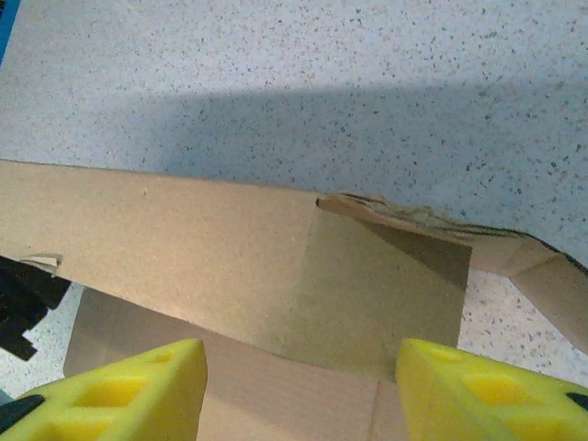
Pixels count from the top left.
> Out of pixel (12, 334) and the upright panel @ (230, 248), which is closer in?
upright panel @ (230, 248)
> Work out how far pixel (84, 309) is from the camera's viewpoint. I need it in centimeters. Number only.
38
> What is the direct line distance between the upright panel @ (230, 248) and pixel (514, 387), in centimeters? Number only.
9
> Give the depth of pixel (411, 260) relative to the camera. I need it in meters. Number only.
0.11
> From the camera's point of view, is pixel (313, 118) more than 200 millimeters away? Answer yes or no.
yes
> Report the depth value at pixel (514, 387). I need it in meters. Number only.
0.07
